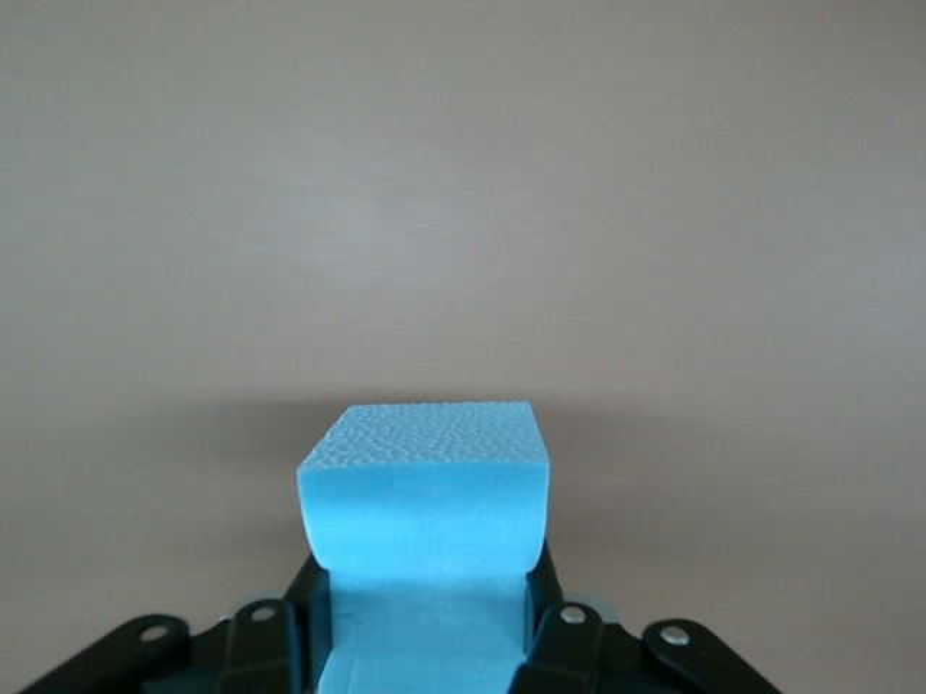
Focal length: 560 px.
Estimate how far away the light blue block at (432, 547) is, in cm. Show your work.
Physical span ≈ 5.7 cm
Opposite edges: (311, 547), (541, 547)
Apparent span = 541 − 311 = 230 px
Distance = focal length × physical span / apparent span = 560 × 5.7 / 230 = 13.9 cm
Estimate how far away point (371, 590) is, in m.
0.139
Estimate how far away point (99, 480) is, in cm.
23.8
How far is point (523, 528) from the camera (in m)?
0.138
